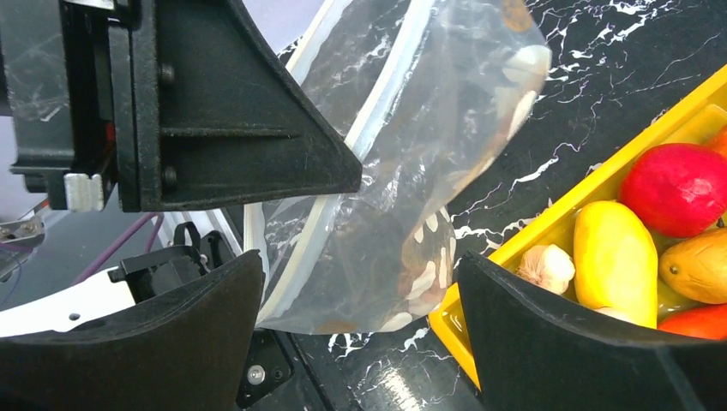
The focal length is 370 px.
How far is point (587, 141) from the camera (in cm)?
38.8
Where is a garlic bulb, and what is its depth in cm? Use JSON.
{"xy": [546, 269], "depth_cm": 32.1}
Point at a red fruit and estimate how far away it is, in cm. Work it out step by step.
Position in the image: (672, 193)
Opposite edges: (672, 144), (672, 236)
Size in the image = 236 − 144 = 92 px
True size ≈ 7.7 cm
Distance = focal length × true size / size in the image = 370 × 7.7 / 92 = 31.0 cm
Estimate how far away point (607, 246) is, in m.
0.307
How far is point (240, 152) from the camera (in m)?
0.124
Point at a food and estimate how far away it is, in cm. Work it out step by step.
Position in the image: (614, 250)
Opposite edges: (614, 309), (616, 203)
Size in the image = √((616 − 614)² + (309 − 203)²) = 106 px
True size ≈ 9.0 cm
Distance = focal length × true size / size in the image = 370 × 9.0 / 106 = 31.4 cm
